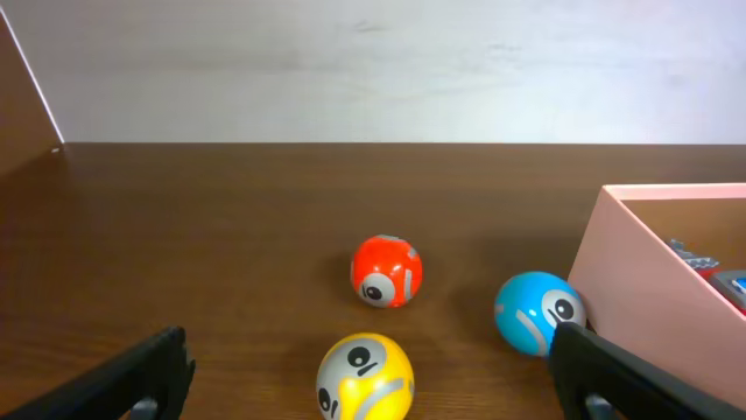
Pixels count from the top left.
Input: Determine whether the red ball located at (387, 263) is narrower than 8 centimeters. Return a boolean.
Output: true
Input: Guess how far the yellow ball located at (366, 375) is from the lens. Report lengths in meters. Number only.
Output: 0.203
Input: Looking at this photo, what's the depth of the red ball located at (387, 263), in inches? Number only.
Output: 11.5
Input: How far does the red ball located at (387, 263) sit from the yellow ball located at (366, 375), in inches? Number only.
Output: 4.0
